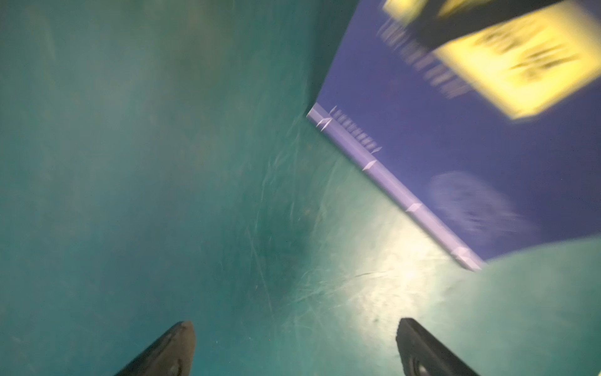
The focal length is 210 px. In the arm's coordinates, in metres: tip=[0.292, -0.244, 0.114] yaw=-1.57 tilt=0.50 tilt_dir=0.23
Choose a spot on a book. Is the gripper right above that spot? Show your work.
Book: at (458, 103)
Going straight down, the gripper lands at: (311, 253)
Offset right in the picture ≈ 0.077 m
Offset up in the picture ≈ 0.091 m
Picture right, in the arm's axes = (cos(yaw), sin(yaw)) = (cos(-1.57), sin(-1.57)) = (0.001, -1.000)
Picture up, in the arm's axes = (-sin(yaw), cos(yaw)) = (1.000, 0.001)
Move = offset right · picture right + offset up · picture up = 0.077 · (0.001, -1.000) + 0.091 · (1.000, 0.001) = (0.091, -0.077) m
Goal = tip + move = (0.292, -0.244) + (0.091, -0.077) = (0.383, -0.321) m
Distance to move = √(0.091² + (-0.077)²) = 0.119 m
Lined up (within 0.02 m)? 0.119 ≥ 0.02, so no
